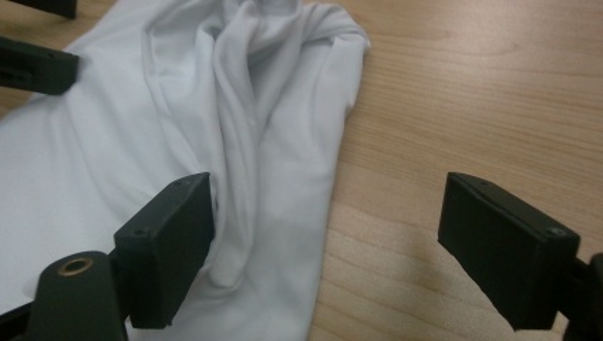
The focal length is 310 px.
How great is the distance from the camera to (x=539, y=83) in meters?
0.14

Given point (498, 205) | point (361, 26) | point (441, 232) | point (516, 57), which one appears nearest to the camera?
point (498, 205)

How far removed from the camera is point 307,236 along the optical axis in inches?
4.54

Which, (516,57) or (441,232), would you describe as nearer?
(441,232)

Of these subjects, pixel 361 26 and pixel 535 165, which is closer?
pixel 535 165

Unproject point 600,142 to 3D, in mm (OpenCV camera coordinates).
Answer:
(123, -11, 126)

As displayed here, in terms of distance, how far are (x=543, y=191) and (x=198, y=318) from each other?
0.436 feet

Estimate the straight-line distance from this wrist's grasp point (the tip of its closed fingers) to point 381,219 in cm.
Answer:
2.7

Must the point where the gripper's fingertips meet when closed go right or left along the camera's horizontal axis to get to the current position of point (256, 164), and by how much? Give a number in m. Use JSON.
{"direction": "left", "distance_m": 0.023}

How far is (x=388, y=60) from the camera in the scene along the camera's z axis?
159 millimetres

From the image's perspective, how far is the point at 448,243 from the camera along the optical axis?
8.8 cm

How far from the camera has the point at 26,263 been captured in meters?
0.11

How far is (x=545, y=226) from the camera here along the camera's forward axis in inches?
2.46

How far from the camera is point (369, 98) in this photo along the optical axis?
0.15 meters

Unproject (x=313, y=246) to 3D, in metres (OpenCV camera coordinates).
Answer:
(0.005, 0.028, 0.115)

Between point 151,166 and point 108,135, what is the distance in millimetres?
32

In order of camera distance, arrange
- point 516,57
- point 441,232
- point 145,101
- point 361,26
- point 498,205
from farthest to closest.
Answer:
point 361,26, point 516,57, point 145,101, point 441,232, point 498,205

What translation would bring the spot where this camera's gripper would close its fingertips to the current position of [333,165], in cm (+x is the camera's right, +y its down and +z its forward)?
(0.4, -0.8, 1.0)

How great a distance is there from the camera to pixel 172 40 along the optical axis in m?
0.13

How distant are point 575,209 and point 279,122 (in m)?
0.12

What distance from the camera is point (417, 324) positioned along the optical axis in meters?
0.10

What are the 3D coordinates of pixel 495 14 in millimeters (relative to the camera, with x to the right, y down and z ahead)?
(107, -85, 168)

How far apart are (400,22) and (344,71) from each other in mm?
56

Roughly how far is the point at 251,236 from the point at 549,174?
11.9 centimetres

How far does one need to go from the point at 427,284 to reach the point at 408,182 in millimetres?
40

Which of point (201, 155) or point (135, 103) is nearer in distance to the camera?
point (201, 155)

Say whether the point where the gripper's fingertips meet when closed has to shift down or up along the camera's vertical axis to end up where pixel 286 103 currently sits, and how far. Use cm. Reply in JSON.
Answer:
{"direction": "up", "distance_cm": 3.5}
